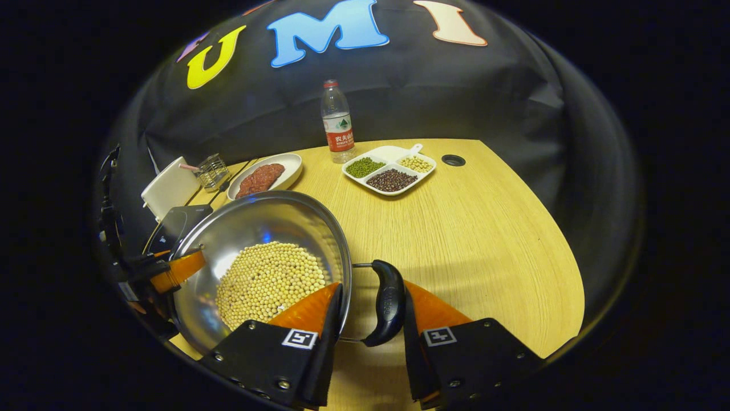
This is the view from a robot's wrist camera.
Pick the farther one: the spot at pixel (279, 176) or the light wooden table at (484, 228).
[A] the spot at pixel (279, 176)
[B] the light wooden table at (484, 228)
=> [A] the spot at pixel (279, 176)
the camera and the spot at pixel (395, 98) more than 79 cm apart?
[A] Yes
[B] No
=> [B] No
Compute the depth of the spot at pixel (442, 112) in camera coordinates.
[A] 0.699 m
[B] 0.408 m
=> [B] 0.408 m
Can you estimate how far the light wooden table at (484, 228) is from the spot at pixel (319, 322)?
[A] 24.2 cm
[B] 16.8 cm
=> [A] 24.2 cm
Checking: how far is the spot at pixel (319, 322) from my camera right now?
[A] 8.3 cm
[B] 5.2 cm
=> [A] 8.3 cm
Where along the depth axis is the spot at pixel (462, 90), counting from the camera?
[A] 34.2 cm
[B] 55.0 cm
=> [A] 34.2 cm
